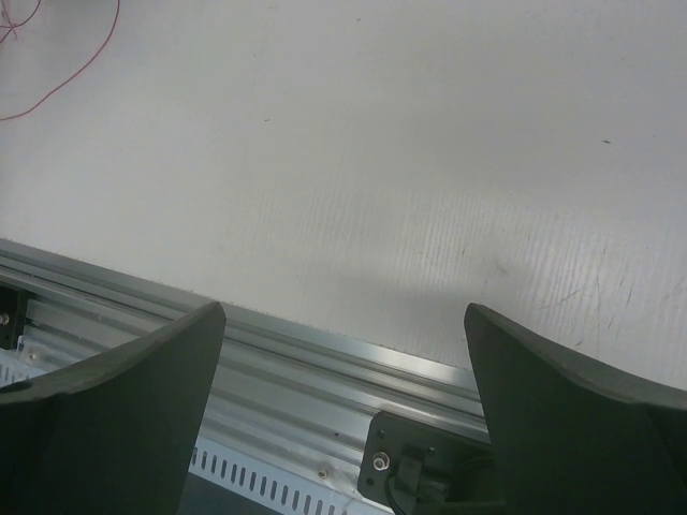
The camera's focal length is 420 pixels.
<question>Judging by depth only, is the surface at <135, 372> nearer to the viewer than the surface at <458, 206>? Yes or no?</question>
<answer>yes</answer>
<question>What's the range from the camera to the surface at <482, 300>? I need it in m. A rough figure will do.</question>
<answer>0.31 metres</answer>
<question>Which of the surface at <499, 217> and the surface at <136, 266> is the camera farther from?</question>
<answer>the surface at <136, 266></answer>
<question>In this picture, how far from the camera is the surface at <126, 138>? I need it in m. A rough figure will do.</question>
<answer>0.42 metres</answer>
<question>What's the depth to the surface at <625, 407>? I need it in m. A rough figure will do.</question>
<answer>0.06 metres</answer>
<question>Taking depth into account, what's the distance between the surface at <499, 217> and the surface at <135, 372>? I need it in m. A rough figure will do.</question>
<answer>0.28 metres</answer>
